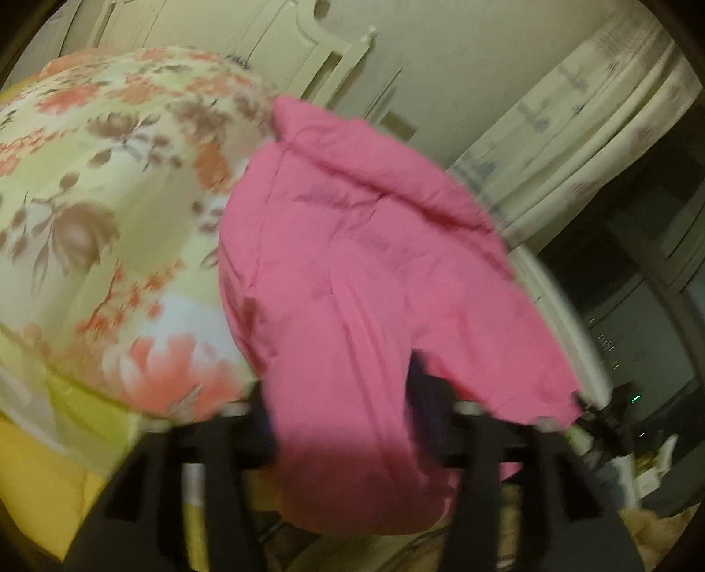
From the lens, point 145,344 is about 10.4 cm away.
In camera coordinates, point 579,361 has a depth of 55.7 cm.
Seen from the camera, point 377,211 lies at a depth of 27.5 cm.
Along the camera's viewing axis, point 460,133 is 116.3 cm out.
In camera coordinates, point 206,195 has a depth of 19.4 cm.
